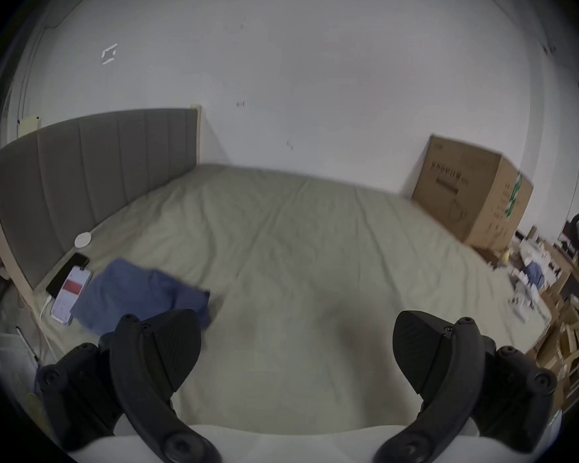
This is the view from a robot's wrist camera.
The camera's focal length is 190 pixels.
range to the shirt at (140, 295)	0.262 metres
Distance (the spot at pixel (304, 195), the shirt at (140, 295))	0.692 metres
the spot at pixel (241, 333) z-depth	0.268 metres
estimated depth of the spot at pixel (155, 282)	0.292 metres
